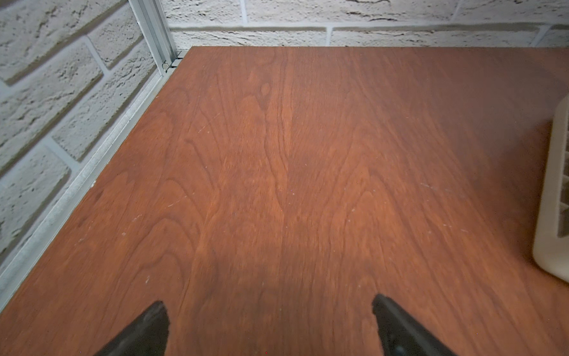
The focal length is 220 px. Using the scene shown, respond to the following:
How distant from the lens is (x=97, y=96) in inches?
10.91

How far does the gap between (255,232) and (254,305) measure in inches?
1.88

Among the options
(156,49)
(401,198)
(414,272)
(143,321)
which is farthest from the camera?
(156,49)

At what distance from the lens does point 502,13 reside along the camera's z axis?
33.3cm

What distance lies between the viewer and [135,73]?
339mm

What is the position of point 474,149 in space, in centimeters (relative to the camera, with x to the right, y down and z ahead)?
(18.4, -2.5, 21.9)

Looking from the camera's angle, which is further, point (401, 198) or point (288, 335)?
point (401, 198)

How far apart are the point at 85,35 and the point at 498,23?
22.48 inches

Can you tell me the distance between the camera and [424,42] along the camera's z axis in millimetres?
367

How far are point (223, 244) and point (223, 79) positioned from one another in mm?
234

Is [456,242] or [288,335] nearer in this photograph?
[288,335]

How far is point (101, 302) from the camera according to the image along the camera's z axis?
13.9cm

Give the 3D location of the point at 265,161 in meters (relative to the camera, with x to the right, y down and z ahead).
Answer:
(-0.019, -0.015, 0.213)

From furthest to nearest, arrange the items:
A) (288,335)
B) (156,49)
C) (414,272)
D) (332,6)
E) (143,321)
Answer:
(156,49) > (332,6) > (414,272) > (288,335) > (143,321)

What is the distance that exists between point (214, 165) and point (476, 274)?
0.221 meters

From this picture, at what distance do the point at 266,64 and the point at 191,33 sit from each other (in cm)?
16.8

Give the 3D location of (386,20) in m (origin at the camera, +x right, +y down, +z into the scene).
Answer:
(0.157, -0.227, 0.348)

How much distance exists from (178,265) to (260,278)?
6.1 centimetres

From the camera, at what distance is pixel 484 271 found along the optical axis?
15.2 centimetres

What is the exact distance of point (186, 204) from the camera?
0.185 m

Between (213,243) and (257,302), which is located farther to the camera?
(213,243)

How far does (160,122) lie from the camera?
0.254 m

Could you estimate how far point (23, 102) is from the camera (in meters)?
0.198
